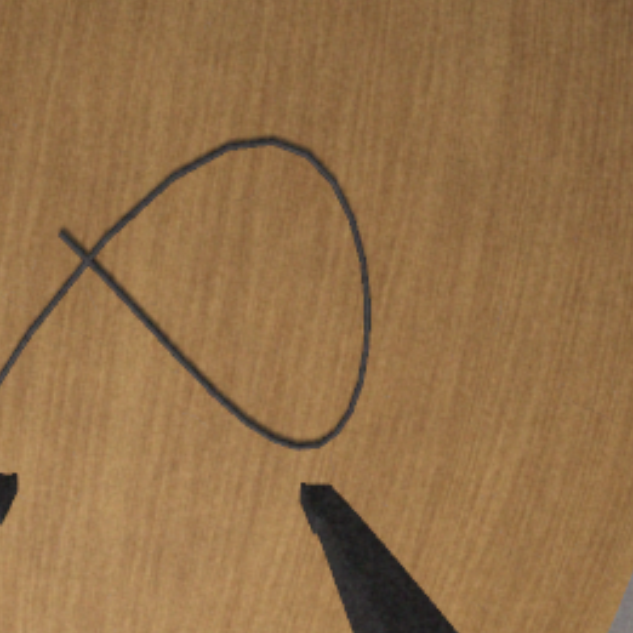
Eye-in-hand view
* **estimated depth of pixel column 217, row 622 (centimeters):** 38.8
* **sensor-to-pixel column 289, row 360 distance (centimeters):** 37.4
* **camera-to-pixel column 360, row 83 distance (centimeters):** 36.3
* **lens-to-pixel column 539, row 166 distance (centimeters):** 39.5
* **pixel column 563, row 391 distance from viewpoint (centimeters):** 41.9
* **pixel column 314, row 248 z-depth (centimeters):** 36.9
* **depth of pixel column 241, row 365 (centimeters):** 36.8
